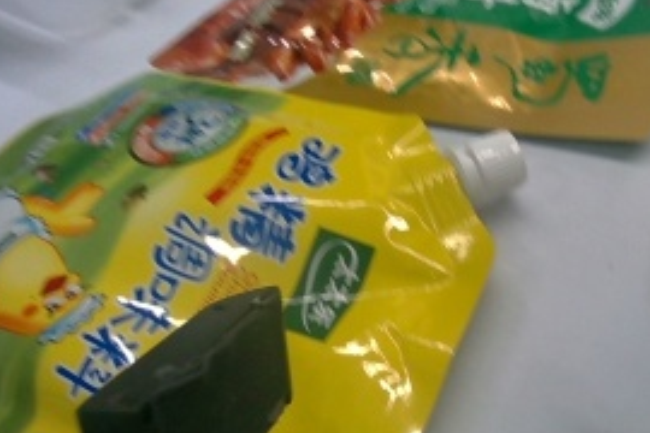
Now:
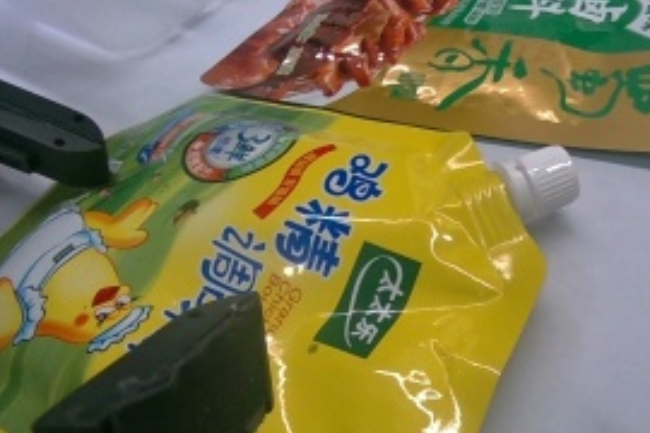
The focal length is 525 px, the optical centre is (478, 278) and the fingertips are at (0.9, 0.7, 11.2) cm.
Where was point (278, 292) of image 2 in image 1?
[234, 278]
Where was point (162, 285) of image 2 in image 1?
[113, 273]
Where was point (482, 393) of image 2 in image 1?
[436, 372]
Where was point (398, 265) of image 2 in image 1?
[353, 250]
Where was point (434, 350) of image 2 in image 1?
[389, 331]
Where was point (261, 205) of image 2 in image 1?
[213, 191]
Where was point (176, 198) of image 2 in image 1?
[123, 183]
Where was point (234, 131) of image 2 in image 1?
[182, 113]
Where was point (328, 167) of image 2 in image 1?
[280, 151]
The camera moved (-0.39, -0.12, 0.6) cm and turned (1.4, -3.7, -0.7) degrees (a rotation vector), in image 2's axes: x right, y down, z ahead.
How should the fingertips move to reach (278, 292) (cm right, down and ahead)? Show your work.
Same point in image 1: (234, 278)
Lens distortion: small
Without the rotation = (234, 278) rotated by (-1.4, 3.7, 0.7) degrees = (274, 288)
Parallax in x = 274 - 278 = -4 px, too small to triangulate
Depth ≈ 15.2 cm
Right of the camera = (x - centre x) × depth / focal length = (278 - 478) × 15.2 / 525 = -5.8 cm
Down from the camera = (y - centre y) × depth / focal length = (292 - 278) × 15.2 / 525 = 0.4 cm
From the fingertips = (right, down, depth) - fingertips = (-5.8, 0.4, 15.2) - (0.9, 0.7, 11.2) = (-6.7, -0.3, 4.0) cm
Is that point where the fingertips would close? no
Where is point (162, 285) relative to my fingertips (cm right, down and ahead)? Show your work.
Same point in image 1: (113, 273)
Lens distortion: small
Without the rotation = (113, 273) rotated by (-1.4, 3.7, 0.7) degrees = (161, 282)
Parallax in y = 282 - 285 = -3 px, too small to triangulate
Depth ≈ 15.7 cm
Right of the camera = (x - centre x) × depth / focal length = (162 - 478) × 15.7 / 525 = -9.4 cm
Down from the camera = (y - centre y) × depth / focal length = (285 - 278) × 15.7 / 525 = 0.2 cm
From the fingertips = (right, down, depth) - fingertips = (-9.4, 0.2, 15.7) - (0.9, 0.7, 11.2) = (-10.3, -0.5, 4.5) cm
Is that point where the fingertips would close? no
